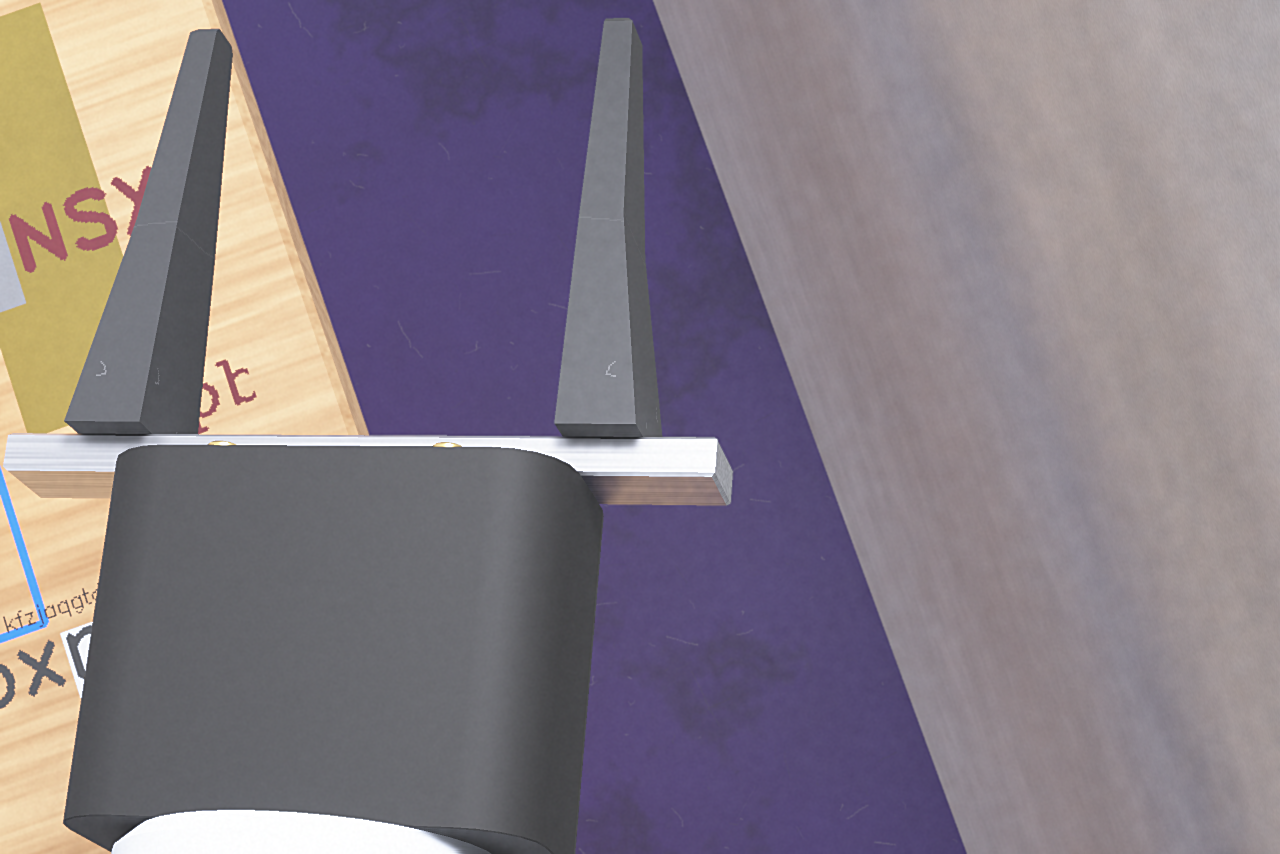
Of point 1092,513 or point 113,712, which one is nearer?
point 113,712

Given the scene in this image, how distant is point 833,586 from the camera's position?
1359 mm

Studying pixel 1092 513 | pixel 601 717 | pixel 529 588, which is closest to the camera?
pixel 529 588

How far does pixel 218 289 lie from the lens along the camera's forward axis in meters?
0.626

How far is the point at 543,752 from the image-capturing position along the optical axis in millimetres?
379

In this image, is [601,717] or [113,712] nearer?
[113,712]

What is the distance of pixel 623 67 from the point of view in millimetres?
422

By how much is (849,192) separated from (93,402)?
46.2cm

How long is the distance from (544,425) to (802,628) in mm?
164

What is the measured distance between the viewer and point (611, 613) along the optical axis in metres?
1.362

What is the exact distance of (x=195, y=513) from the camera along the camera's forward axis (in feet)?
1.293

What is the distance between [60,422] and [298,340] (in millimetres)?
57

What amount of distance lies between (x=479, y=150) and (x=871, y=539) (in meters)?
0.314

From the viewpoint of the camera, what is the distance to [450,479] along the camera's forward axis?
0.388 m

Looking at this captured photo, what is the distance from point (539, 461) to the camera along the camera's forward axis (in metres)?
0.389

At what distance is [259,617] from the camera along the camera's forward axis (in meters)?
0.387

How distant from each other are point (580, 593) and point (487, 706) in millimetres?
29

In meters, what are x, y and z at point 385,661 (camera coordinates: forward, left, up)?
(0.381, 0.035, -0.032)

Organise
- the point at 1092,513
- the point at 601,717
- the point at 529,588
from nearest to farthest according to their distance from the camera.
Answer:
the point at 529,588 → the point at 1092,513 → the point at 601,717

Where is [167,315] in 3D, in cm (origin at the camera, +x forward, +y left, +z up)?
(42.0, 7.2, 1.7)

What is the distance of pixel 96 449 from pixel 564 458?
72mm

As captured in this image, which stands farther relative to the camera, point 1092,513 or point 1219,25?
point 1092,513

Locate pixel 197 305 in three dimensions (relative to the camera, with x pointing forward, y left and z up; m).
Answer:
(0.432, 0.069, 0.019)
